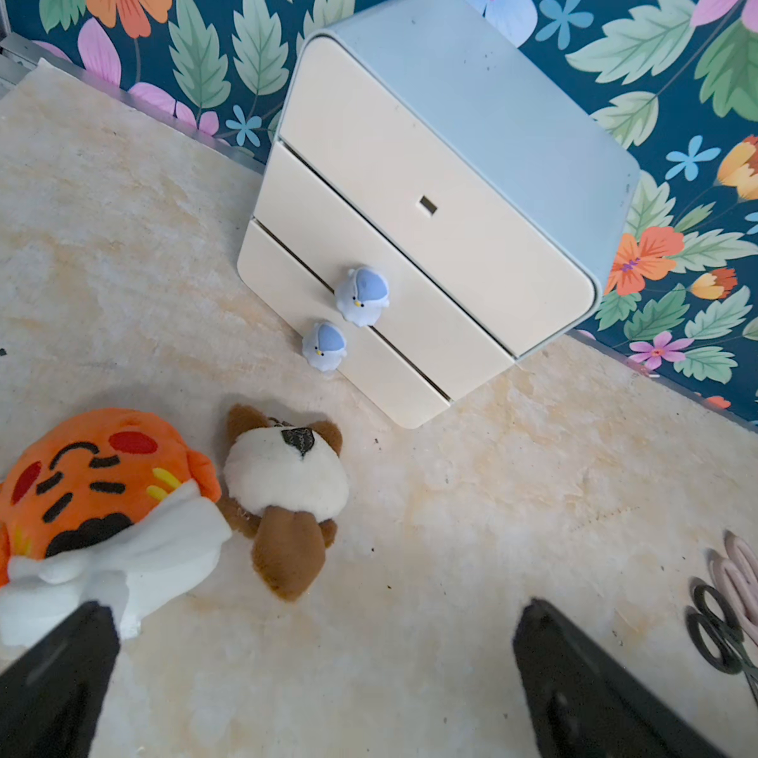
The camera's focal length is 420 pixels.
Question: Sideways, where's the brown plush near <289, 537> compared to the fingertips, in inches?
Answer: Left 0.7 inches

Question: How far would my fingertips travel in a straight line to get to the orange plush near <99, 471>, in inches?
Answer: 5.2 inches

Question: The brown-and-white plush bear, relative to the gripper: left side or right side?
Answer: Left

Question: From this vantage point, how far off is the brown plush near <289, 537>, in inches?
Answer: 8.7 inches

